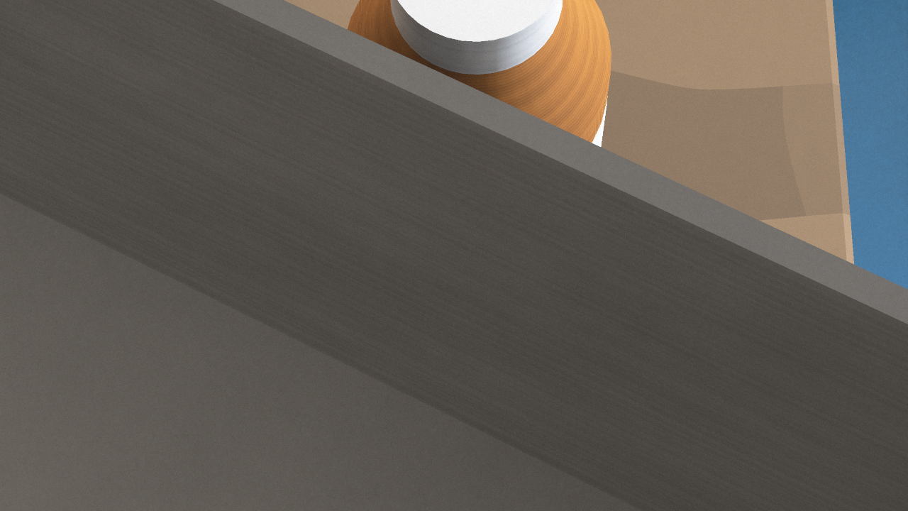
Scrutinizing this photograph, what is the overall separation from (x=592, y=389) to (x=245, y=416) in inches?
3.96

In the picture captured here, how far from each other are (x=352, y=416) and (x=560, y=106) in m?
0.106

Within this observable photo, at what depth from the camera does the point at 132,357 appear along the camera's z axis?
1.457 ft

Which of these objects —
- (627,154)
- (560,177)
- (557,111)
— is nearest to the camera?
(560,177)

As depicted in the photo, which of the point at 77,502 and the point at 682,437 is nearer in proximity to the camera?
the point at 682,437

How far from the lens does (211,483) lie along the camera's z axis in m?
0.434

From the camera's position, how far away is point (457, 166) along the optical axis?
29.9 cm

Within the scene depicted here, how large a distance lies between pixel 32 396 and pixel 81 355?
1.4 centimetres

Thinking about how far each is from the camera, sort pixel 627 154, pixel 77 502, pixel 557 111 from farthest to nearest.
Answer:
1. pixel 627 154
2. pixel 77 502
3. pixel 557 111

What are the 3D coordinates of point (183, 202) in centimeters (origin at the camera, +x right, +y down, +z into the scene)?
(-5.2, -1.0, 39.0)

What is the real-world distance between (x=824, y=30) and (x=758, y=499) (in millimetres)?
137

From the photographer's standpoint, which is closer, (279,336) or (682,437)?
(682,437)

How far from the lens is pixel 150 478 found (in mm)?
435

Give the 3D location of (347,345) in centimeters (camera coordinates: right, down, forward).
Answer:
(-2.2, 1.9, 42.7)

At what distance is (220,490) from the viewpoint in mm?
434

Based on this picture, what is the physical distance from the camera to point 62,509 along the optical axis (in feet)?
1.421

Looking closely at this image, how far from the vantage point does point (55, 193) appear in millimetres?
432

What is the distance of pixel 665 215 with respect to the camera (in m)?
0.277

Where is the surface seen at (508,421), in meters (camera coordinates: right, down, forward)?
(0.011, 0.034, 0.419)

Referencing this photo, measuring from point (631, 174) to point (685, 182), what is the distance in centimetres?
18.4

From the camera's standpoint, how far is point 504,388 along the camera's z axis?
39.7 centimetres

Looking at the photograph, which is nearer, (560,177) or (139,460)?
(560,177)

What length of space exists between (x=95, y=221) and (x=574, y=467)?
0.115 metres
